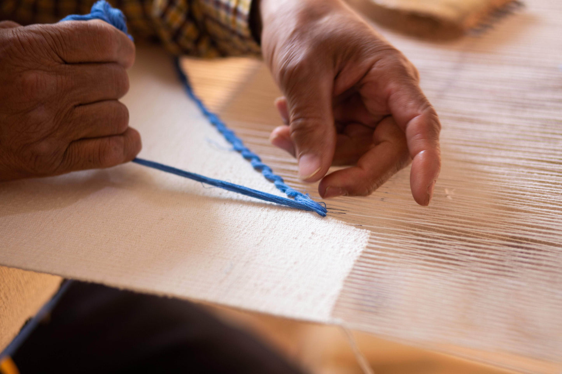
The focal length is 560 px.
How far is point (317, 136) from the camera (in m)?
0.326
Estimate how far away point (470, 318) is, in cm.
26.5
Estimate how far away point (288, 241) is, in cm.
30.5
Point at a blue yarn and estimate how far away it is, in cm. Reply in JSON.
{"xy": [235, 187], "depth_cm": 33.7}
